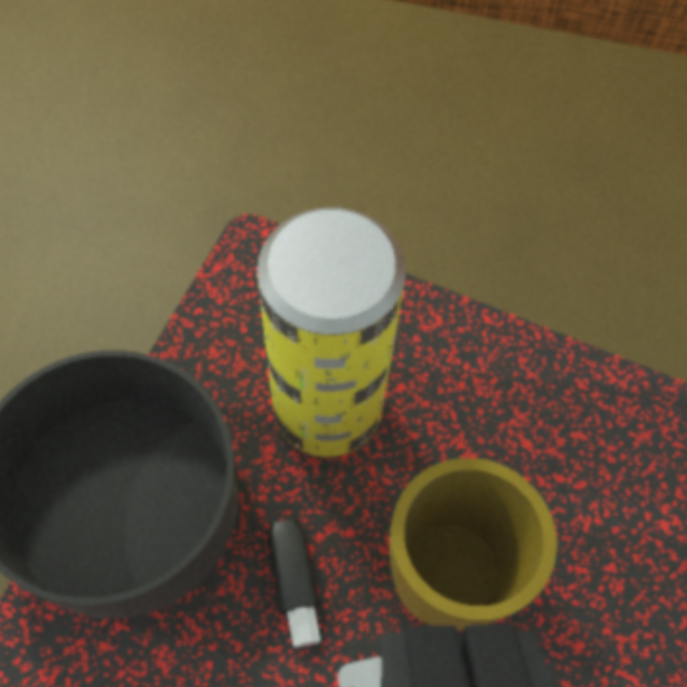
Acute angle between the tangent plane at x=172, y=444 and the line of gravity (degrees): 90
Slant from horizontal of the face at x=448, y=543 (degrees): 0
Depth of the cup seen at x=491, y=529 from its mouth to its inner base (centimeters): 6.3
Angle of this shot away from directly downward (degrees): 27
